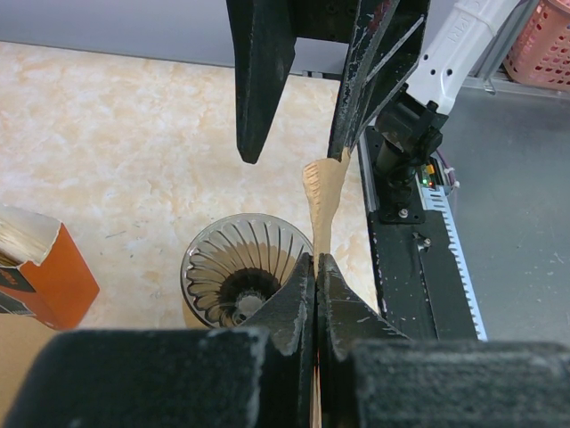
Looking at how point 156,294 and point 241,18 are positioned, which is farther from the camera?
point 156,294

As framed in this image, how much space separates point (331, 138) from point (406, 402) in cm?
12.6

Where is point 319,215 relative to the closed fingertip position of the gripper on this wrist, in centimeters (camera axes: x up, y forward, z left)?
(1.9, -1.2, 0.0)

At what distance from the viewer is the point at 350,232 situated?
1.762ft

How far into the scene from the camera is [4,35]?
2.522 feet

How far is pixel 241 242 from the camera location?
353 millimetres

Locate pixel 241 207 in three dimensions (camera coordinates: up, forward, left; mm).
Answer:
(9, 544, 59)

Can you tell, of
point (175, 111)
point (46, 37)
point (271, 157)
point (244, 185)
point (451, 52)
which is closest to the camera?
point (451, 52)

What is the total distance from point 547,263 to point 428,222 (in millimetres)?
185

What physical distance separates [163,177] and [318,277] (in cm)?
48.5

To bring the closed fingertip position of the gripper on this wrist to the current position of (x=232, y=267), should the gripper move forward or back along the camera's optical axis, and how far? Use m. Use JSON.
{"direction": "forward", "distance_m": 0.212}

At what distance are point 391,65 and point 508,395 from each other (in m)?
0.162

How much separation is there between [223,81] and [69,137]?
266mm

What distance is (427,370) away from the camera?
31 millimetres

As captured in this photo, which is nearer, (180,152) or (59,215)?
(59,215)

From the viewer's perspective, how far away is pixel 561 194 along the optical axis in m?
0.617

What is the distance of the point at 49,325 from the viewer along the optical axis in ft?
1.374

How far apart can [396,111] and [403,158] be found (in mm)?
76

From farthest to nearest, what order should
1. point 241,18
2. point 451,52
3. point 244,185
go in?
point 244,185, point 451,52, point 241,18

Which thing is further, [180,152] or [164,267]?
[180,152]

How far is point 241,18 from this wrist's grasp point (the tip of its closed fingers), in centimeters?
9.7

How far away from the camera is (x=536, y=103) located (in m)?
0.766

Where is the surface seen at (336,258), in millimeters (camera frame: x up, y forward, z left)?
(-59, 512, -69)

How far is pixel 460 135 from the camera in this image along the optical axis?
680 mm

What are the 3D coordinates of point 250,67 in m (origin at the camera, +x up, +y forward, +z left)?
(0.056, 0.148, 0.013)

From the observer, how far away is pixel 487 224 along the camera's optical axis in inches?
22.23

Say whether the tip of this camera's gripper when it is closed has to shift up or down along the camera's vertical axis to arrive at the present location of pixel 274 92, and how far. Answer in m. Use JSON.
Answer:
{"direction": "up", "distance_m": 0.074}
